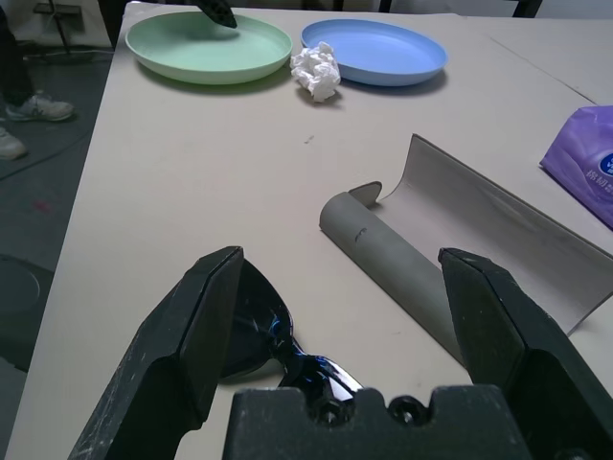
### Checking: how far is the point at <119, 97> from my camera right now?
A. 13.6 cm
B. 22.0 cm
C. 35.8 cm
C

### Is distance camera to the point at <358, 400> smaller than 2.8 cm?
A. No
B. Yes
A

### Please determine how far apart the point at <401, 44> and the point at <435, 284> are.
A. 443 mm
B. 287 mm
A

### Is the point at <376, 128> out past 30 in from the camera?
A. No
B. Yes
A

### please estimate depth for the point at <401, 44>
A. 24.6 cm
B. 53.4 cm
B

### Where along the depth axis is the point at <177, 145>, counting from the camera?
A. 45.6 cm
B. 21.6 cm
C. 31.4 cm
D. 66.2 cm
C

